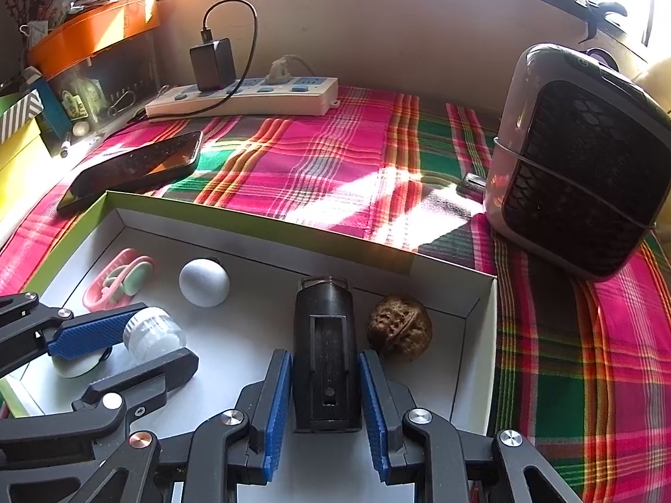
- the black block - width: 1 in
- depth reading for the black block: 4 in
